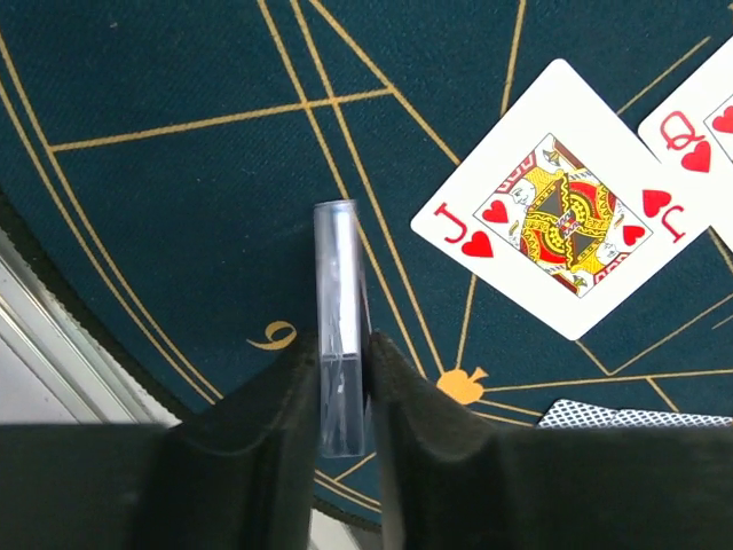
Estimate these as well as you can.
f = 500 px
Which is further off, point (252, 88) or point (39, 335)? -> Point (39, 335).
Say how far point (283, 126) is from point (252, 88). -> Around 1.2 centimetres.
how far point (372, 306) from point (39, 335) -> Around 14.0 centimetres.
